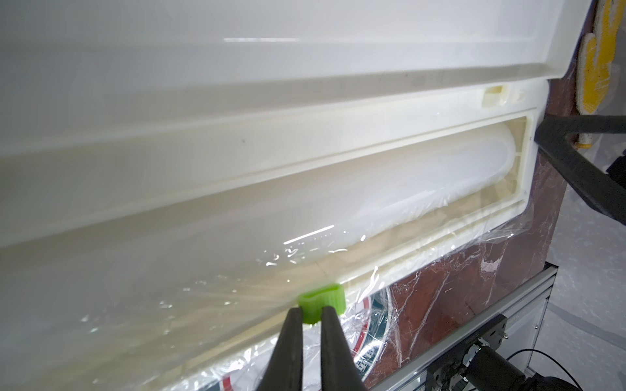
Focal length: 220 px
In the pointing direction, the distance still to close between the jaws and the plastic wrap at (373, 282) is 0.020 m.
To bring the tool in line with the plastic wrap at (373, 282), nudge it right.
